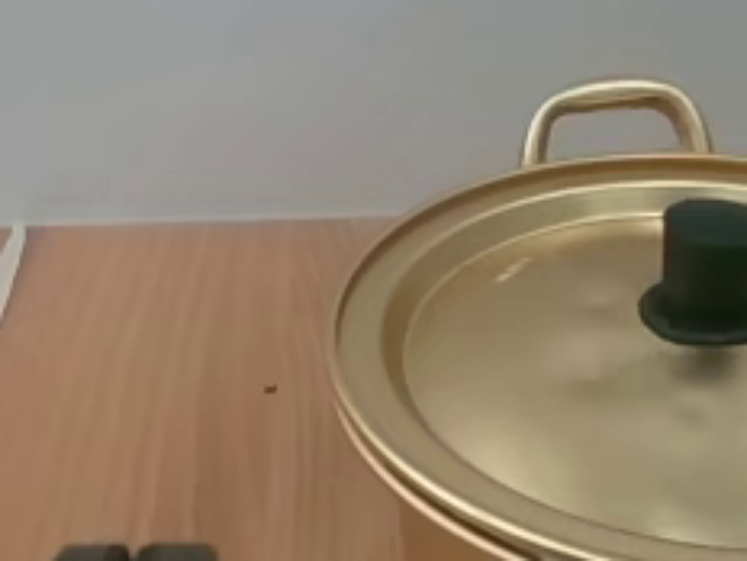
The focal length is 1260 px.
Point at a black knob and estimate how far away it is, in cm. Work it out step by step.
Location: (706, 265)
Opposite edges: (701, 347), (711, 199)
Size in pixels = sqrt((711 - 701)**2 + (347 - 199)**2) = 148 px
True size ~ 3.2 cm
Distance from the camera = focal length * true size / size in pixels = 1260 * 3.2 / 148 = 27.2 cm
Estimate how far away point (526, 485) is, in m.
0.25
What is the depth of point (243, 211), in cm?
50.7
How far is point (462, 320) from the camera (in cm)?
30.2
